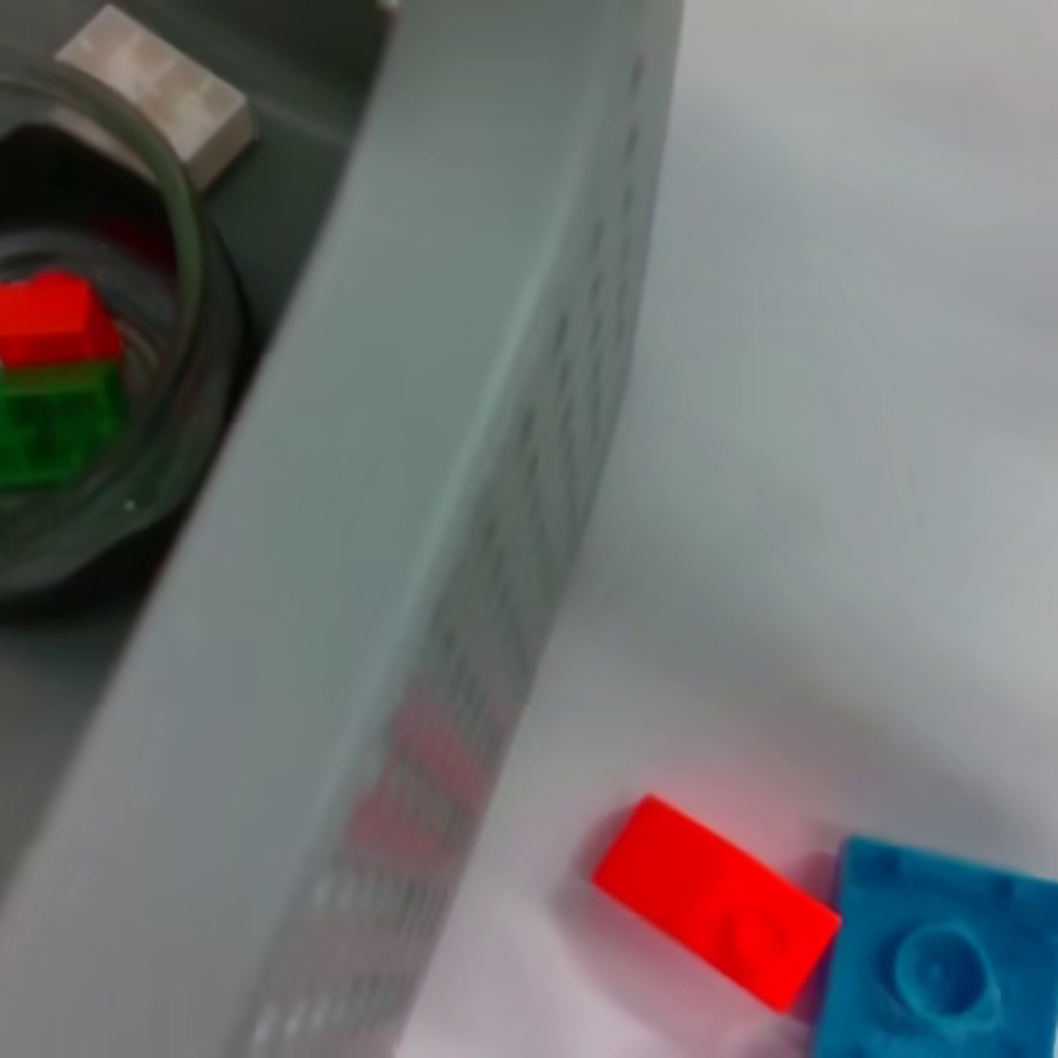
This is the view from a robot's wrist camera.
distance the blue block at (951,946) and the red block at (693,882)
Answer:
about 3.7 cm
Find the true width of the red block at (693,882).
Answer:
about 1.5 cm
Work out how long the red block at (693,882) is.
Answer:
about 3.2 cm
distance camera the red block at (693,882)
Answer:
about 18.9 cm
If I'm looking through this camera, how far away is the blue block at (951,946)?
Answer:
about 19.1 cm
